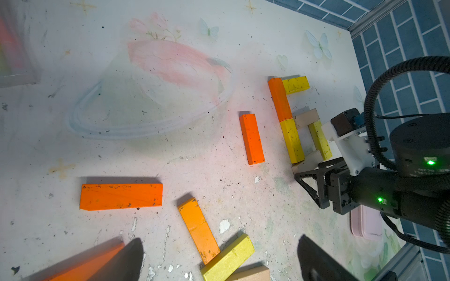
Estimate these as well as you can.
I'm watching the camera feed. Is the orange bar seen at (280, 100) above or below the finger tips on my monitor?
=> In the picture, the orange bar seen at (280, 100) is above the finger tips.
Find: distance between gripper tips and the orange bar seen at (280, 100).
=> 12.2 inches in a straight line.
